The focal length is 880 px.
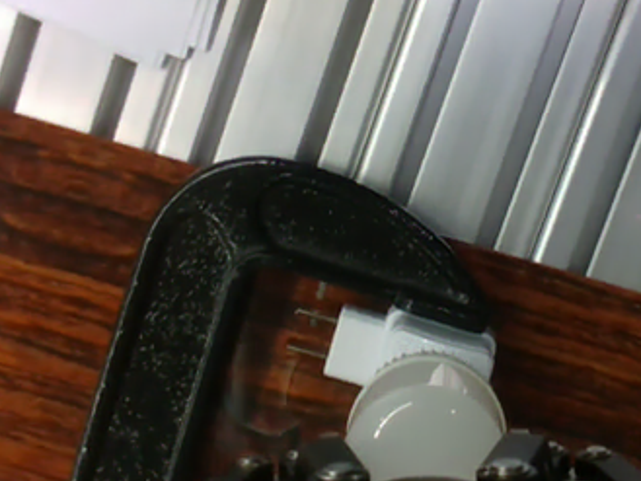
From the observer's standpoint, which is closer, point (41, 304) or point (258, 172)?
point (258, 172)

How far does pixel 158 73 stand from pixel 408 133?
10.2cm

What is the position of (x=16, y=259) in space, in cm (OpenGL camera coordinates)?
(-12.0, -0.7, -37.5)

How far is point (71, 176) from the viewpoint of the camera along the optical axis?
14.52 inches

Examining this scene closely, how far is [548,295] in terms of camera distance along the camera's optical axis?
353 mm

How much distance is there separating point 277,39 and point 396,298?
0.372 feet

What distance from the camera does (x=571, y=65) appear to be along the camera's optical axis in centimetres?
34.2

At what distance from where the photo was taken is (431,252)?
33.8cm

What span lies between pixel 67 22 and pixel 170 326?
126 mm

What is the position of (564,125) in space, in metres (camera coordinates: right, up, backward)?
(0.098, 0.046, -0.345)

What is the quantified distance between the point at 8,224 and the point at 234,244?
0.306 feet

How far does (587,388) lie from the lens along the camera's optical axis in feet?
1.169

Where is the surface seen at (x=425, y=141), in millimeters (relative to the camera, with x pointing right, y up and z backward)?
(42, 40, -352)

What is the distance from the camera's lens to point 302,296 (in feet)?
1.193

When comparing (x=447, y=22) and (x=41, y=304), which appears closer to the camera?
(x=447, y=22)

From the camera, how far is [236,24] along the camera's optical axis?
0.355 m

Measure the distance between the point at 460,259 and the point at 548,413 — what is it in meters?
0.079

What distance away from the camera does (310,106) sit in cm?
35.6

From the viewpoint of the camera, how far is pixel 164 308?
0.361 meters

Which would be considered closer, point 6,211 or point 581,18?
point 581,18

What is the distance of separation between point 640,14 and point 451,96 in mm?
82
